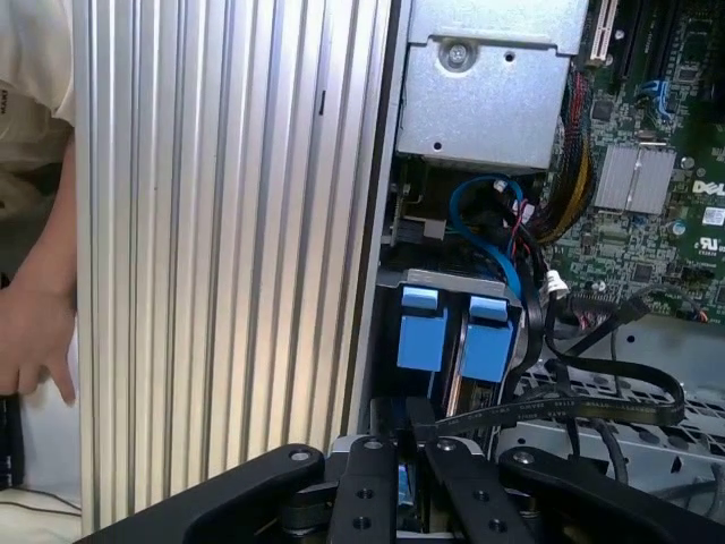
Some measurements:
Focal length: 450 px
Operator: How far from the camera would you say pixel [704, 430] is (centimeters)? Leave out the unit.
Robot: 29
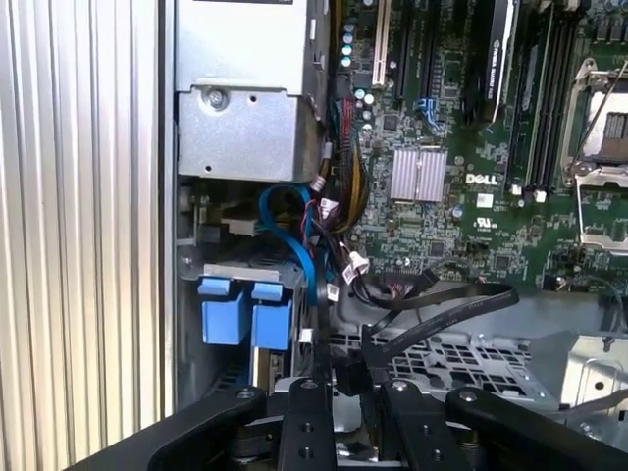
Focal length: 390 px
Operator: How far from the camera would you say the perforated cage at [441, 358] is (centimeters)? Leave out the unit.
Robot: 33
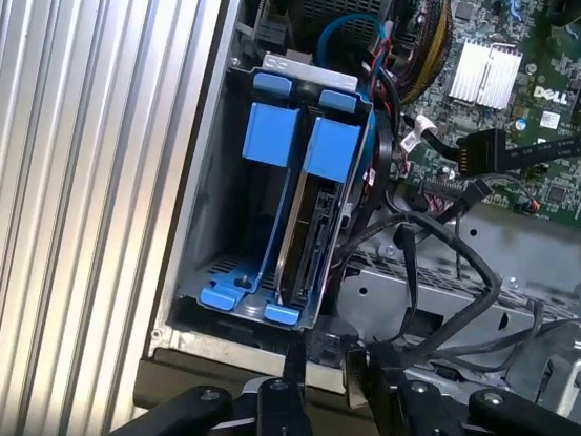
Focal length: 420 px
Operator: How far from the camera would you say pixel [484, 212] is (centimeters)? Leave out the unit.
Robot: 33
